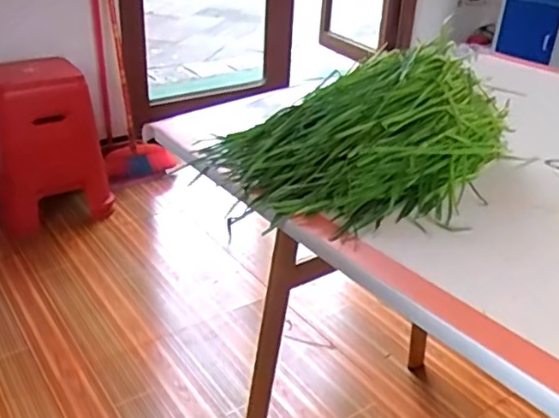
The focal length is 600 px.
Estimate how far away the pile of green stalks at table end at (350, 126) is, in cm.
68.6
